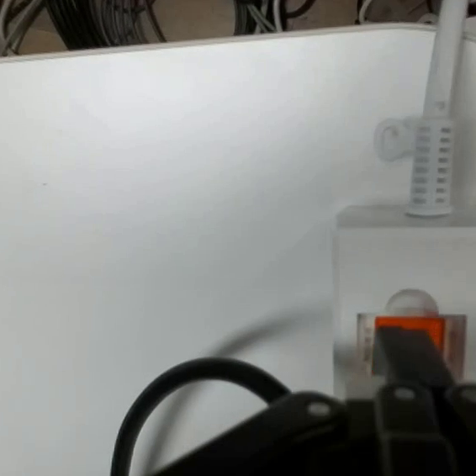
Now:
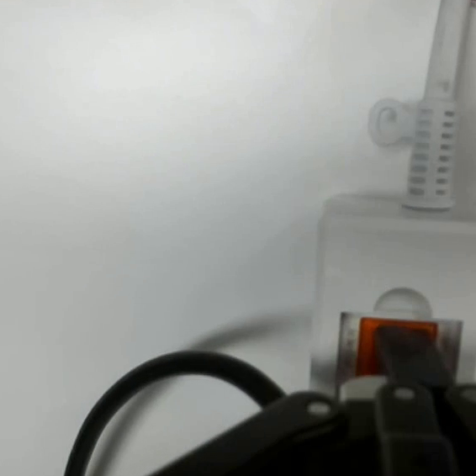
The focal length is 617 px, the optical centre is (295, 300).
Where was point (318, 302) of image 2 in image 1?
[336, 301]
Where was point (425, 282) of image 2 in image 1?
[431, 283]
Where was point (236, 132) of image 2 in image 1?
[255, 155]
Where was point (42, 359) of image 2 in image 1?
[89, 368]
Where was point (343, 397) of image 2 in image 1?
on the gripper
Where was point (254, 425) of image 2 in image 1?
on the gripper
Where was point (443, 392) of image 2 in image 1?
on the gripper
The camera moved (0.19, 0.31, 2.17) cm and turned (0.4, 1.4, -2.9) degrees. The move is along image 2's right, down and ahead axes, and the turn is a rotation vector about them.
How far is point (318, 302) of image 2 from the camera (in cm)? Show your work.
In image 1: (336, 301)
Lens distortion: small
Without the rotation = (336, 301) rotated by (-0.4, -1.4, 2.9) degrees = (321, 307)
Disparity in y = 307 − 302 = 5 px, too small to triangulate
Depth ≈ 16.9 cm
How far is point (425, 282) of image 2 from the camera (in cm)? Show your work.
In image 1: (431, 283)
Lens distortion: small
Without the rotation = (431, 283) rotated by (-0.4, -1.4, 2.9) degrees = (416, 294)
Disparity in y = 294 − 282 = 12 px
Pixels from centre = 294 − 300 = -6 px
Depth = (focal length × move down − pixels from centre × move ahead) / disparity = (617 × 0.31 − (-6) × 2.17) / 12 = (191.27 − (-13.02)) / 12 = 204.29 / 12 = 17.0 cm
